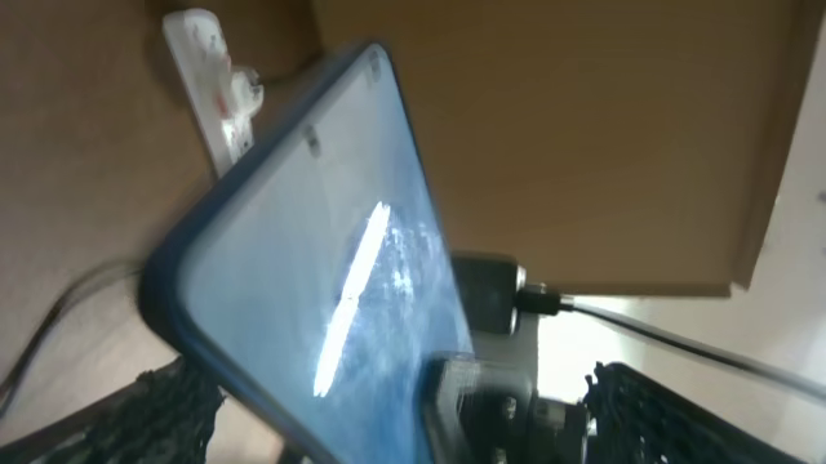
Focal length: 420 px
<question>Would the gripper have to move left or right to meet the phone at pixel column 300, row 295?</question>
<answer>Left, I think.</answer>
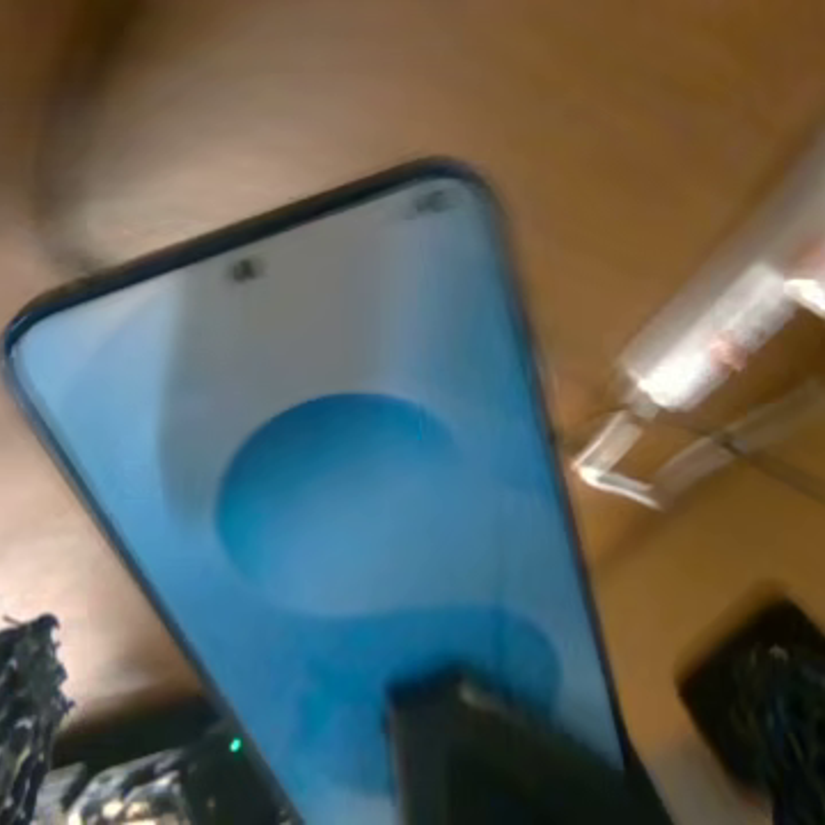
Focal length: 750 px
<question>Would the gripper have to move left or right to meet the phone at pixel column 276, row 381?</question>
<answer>Left, I think.</answer>
